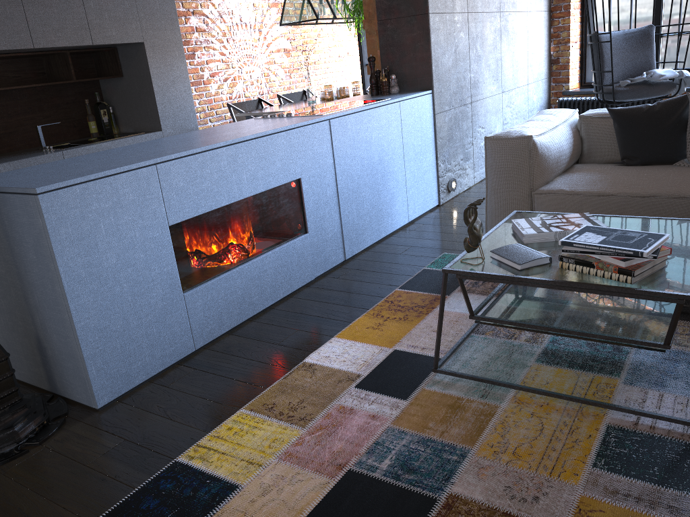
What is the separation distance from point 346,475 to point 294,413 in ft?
1.26

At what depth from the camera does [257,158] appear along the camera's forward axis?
2.77 m

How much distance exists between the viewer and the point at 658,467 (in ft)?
5.23

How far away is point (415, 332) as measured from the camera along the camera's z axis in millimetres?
2511

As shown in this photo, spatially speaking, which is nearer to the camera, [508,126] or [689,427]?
[689,427]

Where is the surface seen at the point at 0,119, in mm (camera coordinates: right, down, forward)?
(-2697, -1119, 4675)

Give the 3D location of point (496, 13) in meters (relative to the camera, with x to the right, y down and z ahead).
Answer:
(1.27, -2.10, 5.03)

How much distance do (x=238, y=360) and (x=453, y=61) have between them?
299cm

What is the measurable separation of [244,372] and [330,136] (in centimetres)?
146

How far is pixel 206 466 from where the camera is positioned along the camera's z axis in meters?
1.81

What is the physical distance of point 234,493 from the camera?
1680 millimetres

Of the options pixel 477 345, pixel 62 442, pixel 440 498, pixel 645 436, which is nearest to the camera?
pixel 440 498

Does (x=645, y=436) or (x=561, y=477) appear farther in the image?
(x=645, y=436)

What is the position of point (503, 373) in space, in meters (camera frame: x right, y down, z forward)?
(0.56, 0.40, 2.12)

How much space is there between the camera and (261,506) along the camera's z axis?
5.31ft

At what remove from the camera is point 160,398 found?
88.2 inches

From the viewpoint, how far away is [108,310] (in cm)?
218

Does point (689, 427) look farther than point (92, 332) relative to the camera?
No

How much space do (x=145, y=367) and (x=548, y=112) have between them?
9.27 ft

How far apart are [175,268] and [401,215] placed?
192 centimetres

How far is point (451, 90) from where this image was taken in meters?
4.43

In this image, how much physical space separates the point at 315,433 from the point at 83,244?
1.03 meters

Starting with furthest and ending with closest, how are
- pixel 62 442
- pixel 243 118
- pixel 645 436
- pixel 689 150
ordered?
pixel 243 118 → pixel 689 150 → pixel 62 442 → pixel 645 436
